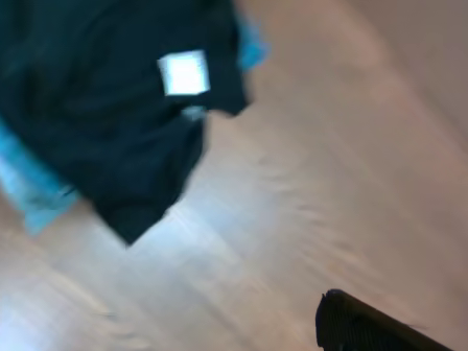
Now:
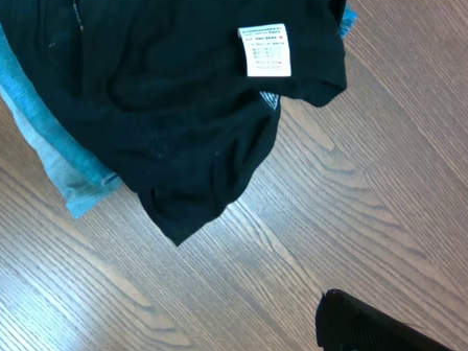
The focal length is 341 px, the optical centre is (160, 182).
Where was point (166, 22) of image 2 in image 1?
[104, 54]
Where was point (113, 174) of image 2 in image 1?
[69, 187]
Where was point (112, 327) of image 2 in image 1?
[75, 338]
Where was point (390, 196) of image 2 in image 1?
[314, 197]
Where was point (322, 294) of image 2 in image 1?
[265, 288]
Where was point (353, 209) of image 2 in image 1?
[284, 210]
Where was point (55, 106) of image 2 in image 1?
[13, 125]
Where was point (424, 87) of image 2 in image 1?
[331, 104]
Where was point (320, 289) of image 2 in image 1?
[263, 284]
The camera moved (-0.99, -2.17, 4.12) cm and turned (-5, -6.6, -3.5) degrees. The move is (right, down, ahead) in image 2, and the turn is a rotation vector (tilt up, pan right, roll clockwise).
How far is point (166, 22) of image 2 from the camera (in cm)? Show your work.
In image 1: (104, 54)
Lens distortion: small
Without the rotation = (104, 54) rotated by (5, 6.6, 3.5) degrees = (151, 18)
Disparity in x = 151 - 166 = -15 px
Pixels from centre = 151 - 160 = -9 px
Depth = (focal length * move right - pixels from centre * move ahead) / disparity = (341 * (-0.99) - (-9) * 4.12) / (-15) = (-337.59 - (-37.08)) / (-15) = -300.51 / (-15) = 20.0 cm
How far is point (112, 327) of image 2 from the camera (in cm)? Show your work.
In image 1: (75, 338)
Lens distortion: small
Without the rotation = (75, 338) rotated by (5, 6.6, 3.5) degrees = (110, 296)
Disparity in y = 296 - 327 = -31 px
Pixels from centre = 296 - 182 = 114 px
Depth = (focal length * move down - pixels from centre * move ahead) / disparity = (341 * (-2.17) - 114 * 4.12) / (-31) = (-739.97 - 469.68) / (-31) = -1209.65 / (-31) = 39.0 cm
